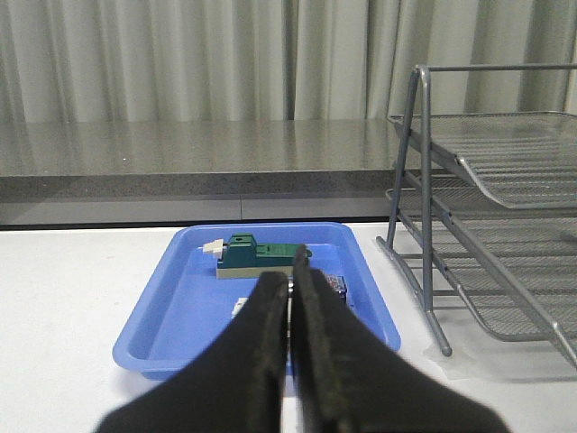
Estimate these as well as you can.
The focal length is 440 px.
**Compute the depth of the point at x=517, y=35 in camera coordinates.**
121.4 cm.

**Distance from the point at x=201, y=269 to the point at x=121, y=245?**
16.5 cm.

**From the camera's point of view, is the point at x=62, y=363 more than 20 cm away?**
Yep.

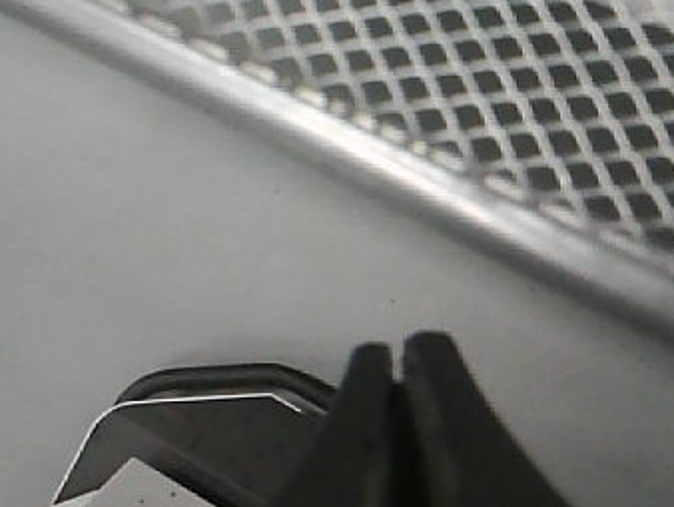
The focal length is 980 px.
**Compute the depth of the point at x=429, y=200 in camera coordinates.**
21.6 cm.

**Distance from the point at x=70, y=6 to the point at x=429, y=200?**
9.7 cm.

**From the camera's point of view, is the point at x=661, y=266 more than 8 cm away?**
Yep.

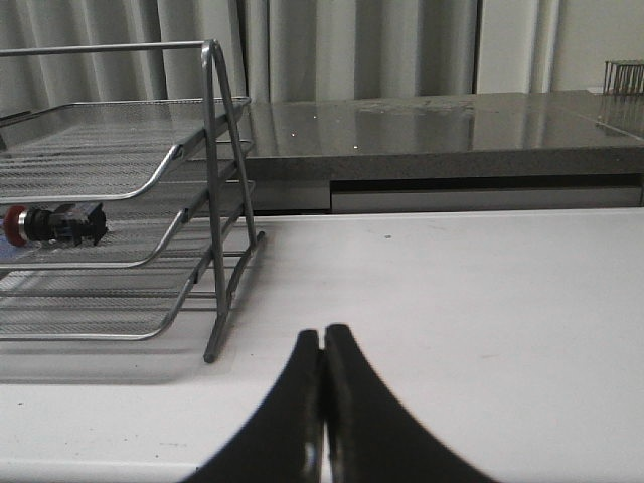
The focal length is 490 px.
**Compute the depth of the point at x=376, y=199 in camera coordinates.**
77.1 cm.

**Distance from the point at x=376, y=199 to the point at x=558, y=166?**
26.3 cm.

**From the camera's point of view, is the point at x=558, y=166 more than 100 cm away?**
Nope.

